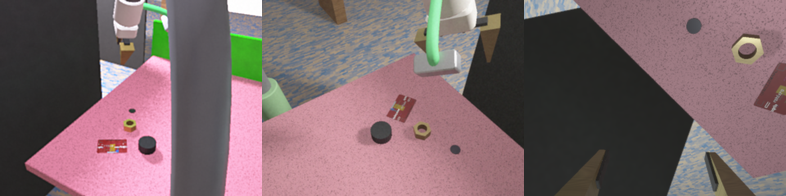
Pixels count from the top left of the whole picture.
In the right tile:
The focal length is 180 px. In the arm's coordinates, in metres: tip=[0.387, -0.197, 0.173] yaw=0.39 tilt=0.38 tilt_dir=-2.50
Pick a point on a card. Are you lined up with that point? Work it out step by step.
Card: pixel (784, 88)
Going straight down, the gripper lands at: (706, 53)
Error right in the image ≈ 0.130 m
Error up in the image ≈ -0.037 m
Image right, in the arm's axes = (cos(yaw), sin(yaw)) = (cos(0.39), sin(0.39)) = (0.925, 0.380)
Image up, in the arm's axes = (-sin(yaw), cos(yaw)) = (-0.380, 0.925)
Move = error right · image right + error up · image up = 0.130 · (0.925, 0.380) + (-0.037) · (-0.380, 0.925) = (0.134, 0.015) m
Goal = tip + move = (0.387, -0.197) + (0.134, 0.015) = (0.521, -0.182) m
Length of the move = √(0.134² + 0.015²) = 0.135 m
Lined up (within 0.02 m)? 0.135 ≥ 0.02, so no
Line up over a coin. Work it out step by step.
Coin: pixel (693, 26)
Going straight down, the gripper lands at: (706, 53)
Error right in the image ≈ -0.027 m
Error up in the image ≈ 0.044 m
Image right, in the arm's axes = (cos(yaw), sin(yaw)) = (cos(0.39), sin(0.39)) = (0.925, 0.380)
Image up, in the arm's axes = (-sin(yaw), cos(yaw)) = (-0.380, 0.925)
Move = error right · image right + error up · image up = -0.027 · (0.925, 0.380) + 0.044 · (-0.380, 0.925) = (-0.042, 0.030) m
Goal = tip + move = (0.387, -0.197) + (-0.042, 0.030) = (0.345, -0.167) m
Length of the move = √((-0.042)² + 0.030²) = 0.052 m
Lined up to begin with (within 0.02 m)? 0.052 ≥ 0.02, so no
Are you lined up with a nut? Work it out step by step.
Nut: pixel (749, 56)
Going straight down, the gripper lands at: (706, 53)
Error right in the image ≈ 0.066 m
Error up in the image ≈ 0.010 m
Image right, in the arm's axes = (cos(yaw), sin(yaw)) = (cos(0.39), sin(0.39)) = (0.925, 0.380)
Image up, in the arm's axes = (-sin(yaw), cos(yaw)) = (-0.380, 0.925)
Move = error right · image right + error up · image up = 0.066 · (0.925, 0.380) + 0.010 · (-0.380, 0.925) = (0.057, 0.034) m
Goal = tip + move = (0.387, -0.197) + (0.057, 0.034) = (0.444, -0.163) m
Length of the move = √(0.057² + 0.034²) = 0.066 m
Lined up (within 0.02 m)? 0.066 ≥ 0.02, so no
